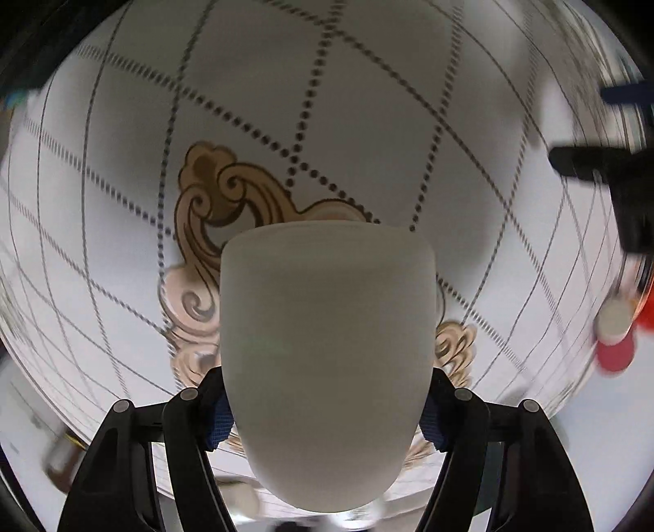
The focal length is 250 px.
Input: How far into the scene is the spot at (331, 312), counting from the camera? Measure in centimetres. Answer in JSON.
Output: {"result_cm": 7.1}
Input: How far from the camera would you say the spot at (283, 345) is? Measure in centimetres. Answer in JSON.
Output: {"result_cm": 7.1}
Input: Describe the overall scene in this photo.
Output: A smooth, white, rounded cup-like object sits between the two dark fingers of a gripper. Behind it is a pale surface with crisscrossing dotted lines and ornate golden-brown scrollwork. Blurry items, including some red ones, appear near the edges.
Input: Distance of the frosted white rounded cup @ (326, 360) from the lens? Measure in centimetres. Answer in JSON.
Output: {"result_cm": 7.1}
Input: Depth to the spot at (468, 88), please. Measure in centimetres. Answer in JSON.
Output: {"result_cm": 8.7}
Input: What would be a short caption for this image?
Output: Gripper around a white cup over a patterned surface
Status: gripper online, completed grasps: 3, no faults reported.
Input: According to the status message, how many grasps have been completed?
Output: 3 grasps
